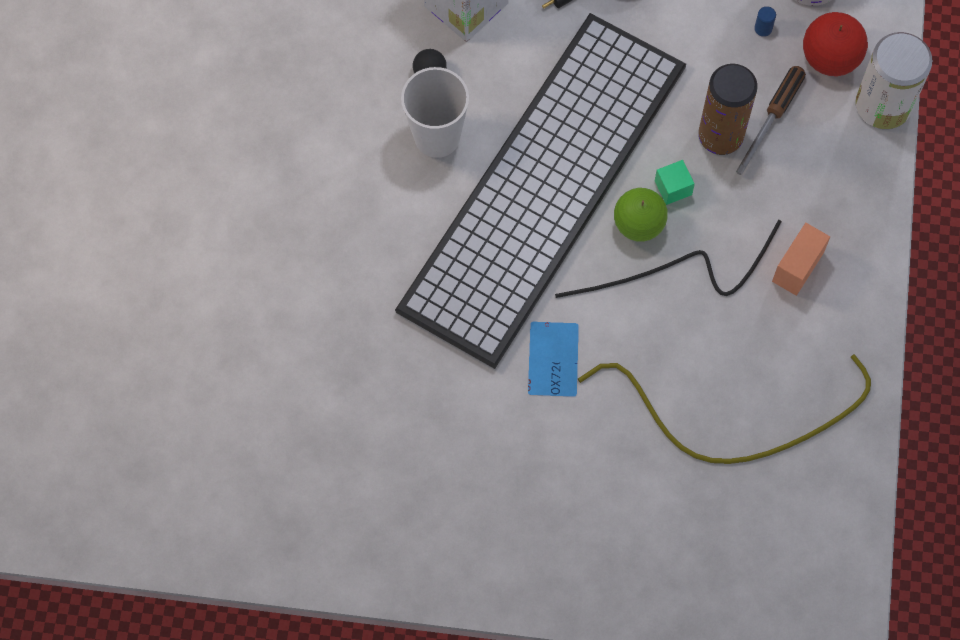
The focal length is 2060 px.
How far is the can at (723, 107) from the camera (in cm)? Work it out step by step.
Physical size ≈ 5.3 cm
Opposite edges: (704, 103), (750, 114)
Size in pixels = √((750 − 704)² + (114 − 103)²) = 47 px
Distance from the camera = focal length × physical size ÷ size in pixels = 2060 × 5.3 ÷ 47 = 232.3 cm
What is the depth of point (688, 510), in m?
2.23
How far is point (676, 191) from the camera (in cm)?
232.2
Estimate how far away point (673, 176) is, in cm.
232.7
